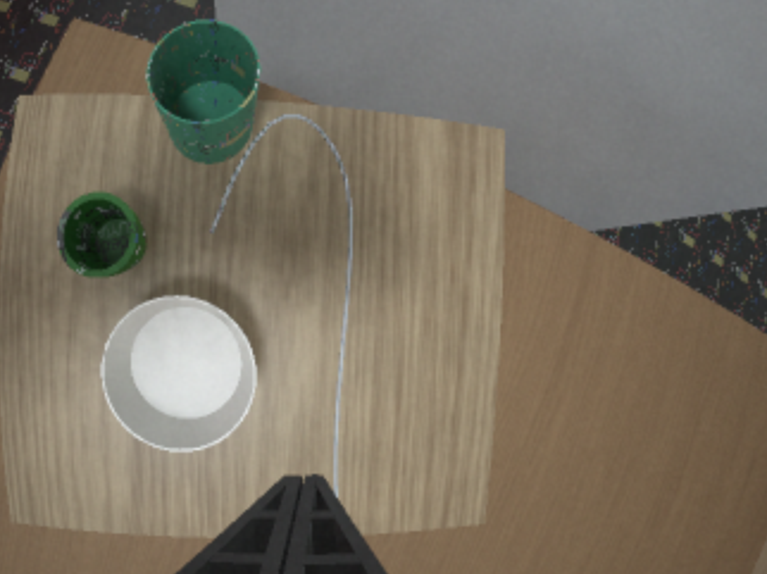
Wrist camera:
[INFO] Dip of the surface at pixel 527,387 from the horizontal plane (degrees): 0
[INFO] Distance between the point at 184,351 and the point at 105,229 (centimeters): 11.0
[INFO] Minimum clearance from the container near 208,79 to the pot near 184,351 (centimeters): 10.0
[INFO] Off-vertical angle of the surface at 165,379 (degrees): 90
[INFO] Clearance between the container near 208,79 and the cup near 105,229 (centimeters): 5.5
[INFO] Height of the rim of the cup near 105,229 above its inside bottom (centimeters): 6.6
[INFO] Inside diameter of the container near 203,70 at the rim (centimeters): 6.5
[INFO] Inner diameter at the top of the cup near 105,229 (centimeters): 4.6
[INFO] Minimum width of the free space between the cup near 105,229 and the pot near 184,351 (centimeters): 2.6
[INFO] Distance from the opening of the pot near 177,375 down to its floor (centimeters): 5.5
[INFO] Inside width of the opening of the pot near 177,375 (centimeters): 10.0
